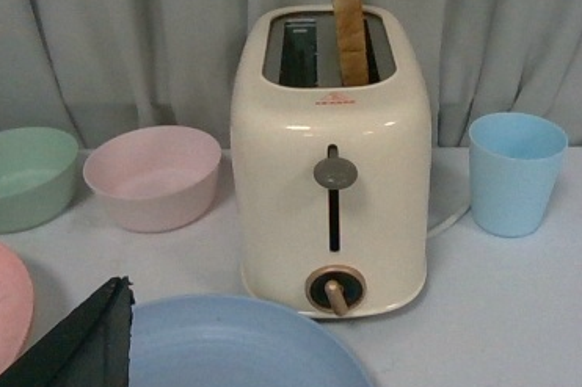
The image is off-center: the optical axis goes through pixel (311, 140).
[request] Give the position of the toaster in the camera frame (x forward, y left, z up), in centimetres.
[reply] (34.7, -1.0, -0.9)
